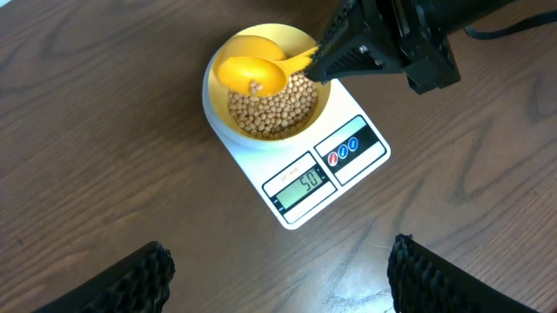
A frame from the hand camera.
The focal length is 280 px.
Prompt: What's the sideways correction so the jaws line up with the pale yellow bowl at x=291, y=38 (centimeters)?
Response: 1.1 centimeters right

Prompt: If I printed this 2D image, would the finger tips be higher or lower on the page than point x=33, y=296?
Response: higher

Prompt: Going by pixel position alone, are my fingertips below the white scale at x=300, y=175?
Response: yes

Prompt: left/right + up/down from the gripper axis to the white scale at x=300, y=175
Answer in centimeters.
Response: 2.3 centimeters right, 8.6 centimeters down

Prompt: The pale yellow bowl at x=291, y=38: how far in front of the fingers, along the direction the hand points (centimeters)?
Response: ~24.2 centimeters

